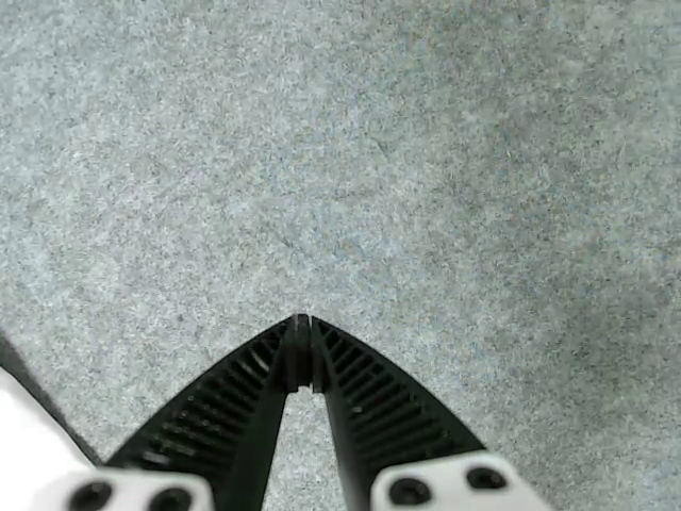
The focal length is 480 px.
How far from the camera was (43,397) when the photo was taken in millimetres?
324

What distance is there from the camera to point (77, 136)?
0.978 feet

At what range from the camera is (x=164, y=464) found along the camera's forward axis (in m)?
0.080

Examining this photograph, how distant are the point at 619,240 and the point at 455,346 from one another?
0.322 ft

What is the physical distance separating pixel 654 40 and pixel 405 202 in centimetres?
14.3

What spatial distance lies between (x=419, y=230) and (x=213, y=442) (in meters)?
0.196

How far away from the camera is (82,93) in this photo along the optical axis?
0.294 metres

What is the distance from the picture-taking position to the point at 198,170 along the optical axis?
0.937 ft

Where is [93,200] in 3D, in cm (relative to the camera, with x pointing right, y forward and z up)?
(-14.4, 30.1, 3.1)

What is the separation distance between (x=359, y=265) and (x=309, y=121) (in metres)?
0.084

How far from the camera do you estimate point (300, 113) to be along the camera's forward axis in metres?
0.270

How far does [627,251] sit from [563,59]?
102 millimetres

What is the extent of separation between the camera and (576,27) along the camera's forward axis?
0.242m

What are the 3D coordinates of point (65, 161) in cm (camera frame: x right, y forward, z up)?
(-16.2, 30.1, 5.5)

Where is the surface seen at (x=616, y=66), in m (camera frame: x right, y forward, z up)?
(0.143, 0.240, 0.091)

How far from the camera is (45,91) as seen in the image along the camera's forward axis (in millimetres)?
299

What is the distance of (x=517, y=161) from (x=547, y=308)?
0.078 metres

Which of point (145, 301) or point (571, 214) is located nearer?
point (571, 214)

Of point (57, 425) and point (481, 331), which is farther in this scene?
point (57, 425)

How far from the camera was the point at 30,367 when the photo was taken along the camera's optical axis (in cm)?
32.3
